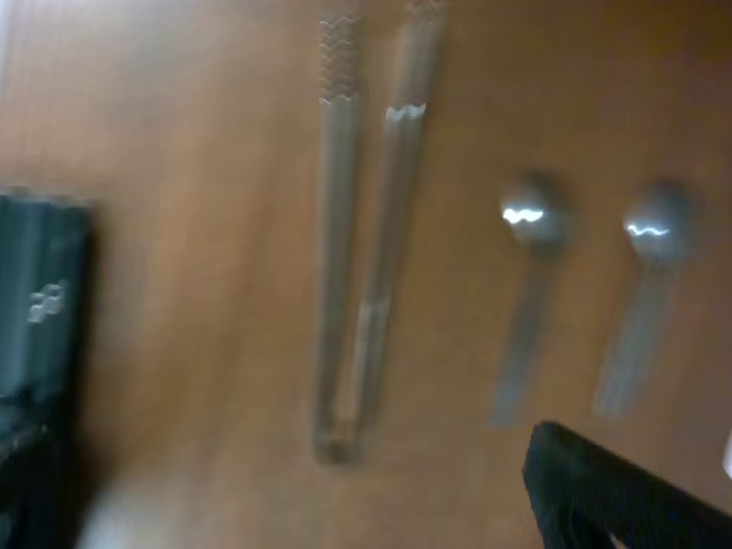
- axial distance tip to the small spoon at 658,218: 6.9 inches
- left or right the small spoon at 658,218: right
